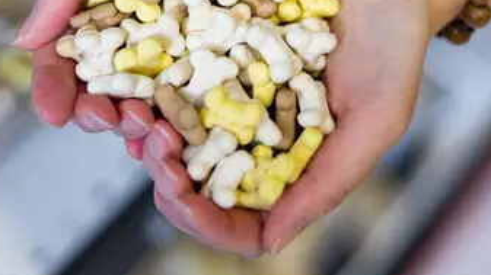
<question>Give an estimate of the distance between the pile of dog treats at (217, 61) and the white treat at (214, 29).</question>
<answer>About 1.8 centimetres</answer>
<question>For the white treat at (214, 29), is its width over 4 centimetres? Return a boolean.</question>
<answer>False</answer>
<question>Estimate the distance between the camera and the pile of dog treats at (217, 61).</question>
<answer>About 55.8 centimetres</answer>
